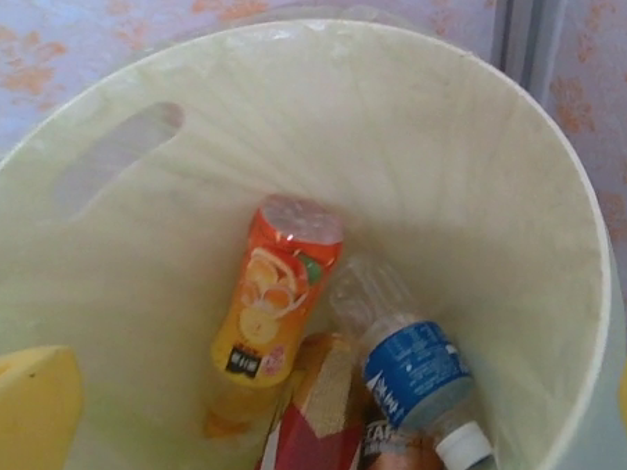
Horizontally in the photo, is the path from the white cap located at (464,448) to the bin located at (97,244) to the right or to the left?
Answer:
Left.
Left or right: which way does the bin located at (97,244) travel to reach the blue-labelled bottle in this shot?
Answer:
Right.
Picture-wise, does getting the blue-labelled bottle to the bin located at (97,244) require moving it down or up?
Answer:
Up.
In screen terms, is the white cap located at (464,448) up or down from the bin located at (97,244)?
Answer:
Down.
